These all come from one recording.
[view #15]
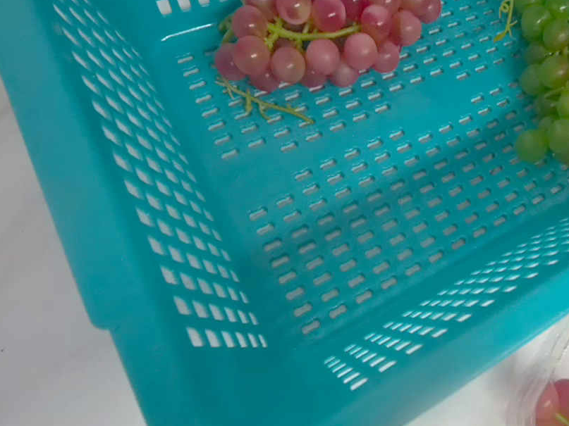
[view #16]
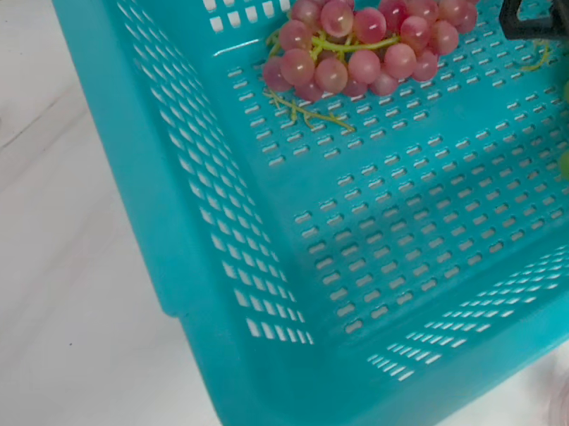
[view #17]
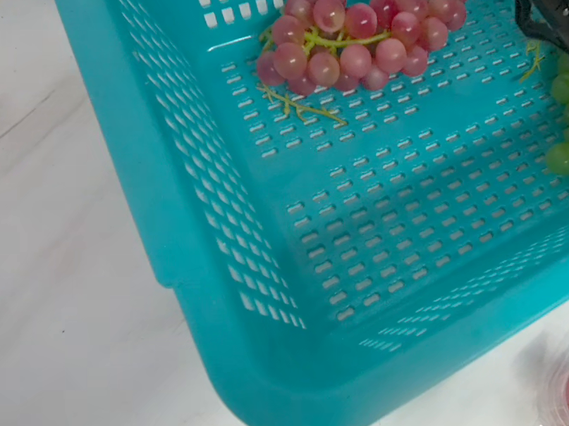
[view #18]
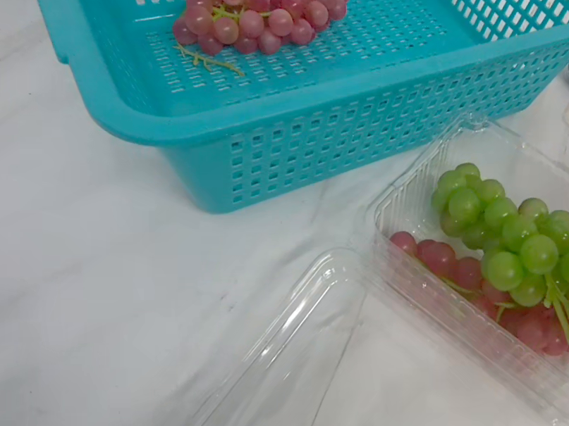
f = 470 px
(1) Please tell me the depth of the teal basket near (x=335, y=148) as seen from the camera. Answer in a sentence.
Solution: The picture puts the teal basket near (x=335, y=148) at a depth of 29.2 cm.
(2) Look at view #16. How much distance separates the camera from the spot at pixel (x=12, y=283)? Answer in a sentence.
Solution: Judging by eye, the spot at pixel (x=12, y=283) is 27.6 cm from the camera.
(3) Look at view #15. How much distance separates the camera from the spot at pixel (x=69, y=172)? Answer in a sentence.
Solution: Relative to the camera, the spot at pixel (x=69, y=172) sits at a depth of 16.3 cm.
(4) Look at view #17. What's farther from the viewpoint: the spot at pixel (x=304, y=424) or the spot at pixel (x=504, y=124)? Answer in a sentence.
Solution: Depth comparison of the spot at pixel (x=304, y=424) and the spot at pixel (x=504, y=124): the farther is the spot at pixel (x=504, y=124).
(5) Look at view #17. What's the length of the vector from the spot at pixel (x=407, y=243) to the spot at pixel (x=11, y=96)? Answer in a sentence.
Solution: Between the spot at pixel (x=407, y=243) and the spot at pixel (x=11, y=96), the distance is 23.6 cm.
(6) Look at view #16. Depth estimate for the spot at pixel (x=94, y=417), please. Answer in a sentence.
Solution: Along the camera's viewing axis, the spot at pixel (x=94, y=417) is 24.7 cm out.
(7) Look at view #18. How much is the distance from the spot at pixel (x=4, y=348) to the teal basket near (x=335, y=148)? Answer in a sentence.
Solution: The straight-line distance between the spot at pixel (x=4, y=348) and the teal basket near (x=335, y=148) is 18.9 cm.
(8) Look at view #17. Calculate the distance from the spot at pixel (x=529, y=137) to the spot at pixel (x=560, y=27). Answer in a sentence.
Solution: Measured in 3D, the distance from the spot at pixel (x=529, y=137) to the spot at pixel (x=560, y=27) is 7.8 cm.
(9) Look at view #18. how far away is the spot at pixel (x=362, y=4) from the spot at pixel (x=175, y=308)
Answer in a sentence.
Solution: The straight-line distance between the spot at pixel (x=175, y=308) and the spot at pixel (x=362, y=4) is 31.6 cm.
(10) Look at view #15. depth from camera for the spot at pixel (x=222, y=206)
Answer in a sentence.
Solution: The spot at pixel (x=222, y=206) has a depth from the camera of 26.6 cm.
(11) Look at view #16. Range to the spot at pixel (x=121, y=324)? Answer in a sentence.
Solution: The picture puts the spot at pixel (x=121, y=324) at a depth of 26.2 cm.
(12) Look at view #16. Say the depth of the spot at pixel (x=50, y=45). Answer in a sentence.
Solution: Looking through the camera, the spot at pixel (x=50, y=45) is about 33.1 cm away.
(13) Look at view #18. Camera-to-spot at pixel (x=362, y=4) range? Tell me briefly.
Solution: The spot at pixel (x=362, y=4) sits 45.1 cm from the camera.
